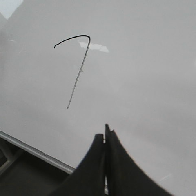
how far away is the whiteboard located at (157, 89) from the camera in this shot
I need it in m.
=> Around 0.351 metres.
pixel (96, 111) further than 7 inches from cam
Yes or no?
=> Yes.
